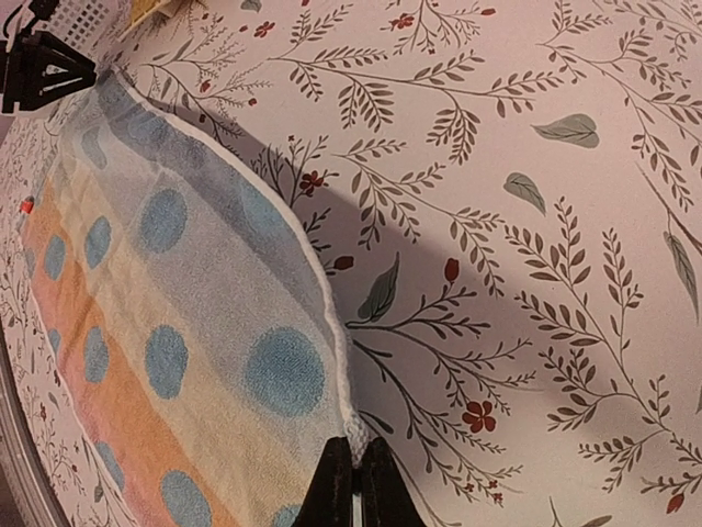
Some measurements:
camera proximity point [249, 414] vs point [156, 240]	point [249, 414]
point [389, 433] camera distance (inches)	6.0
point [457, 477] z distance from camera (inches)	5.4
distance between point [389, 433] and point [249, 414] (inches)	2.9
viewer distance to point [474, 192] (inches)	6.2
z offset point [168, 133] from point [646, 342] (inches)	4.9
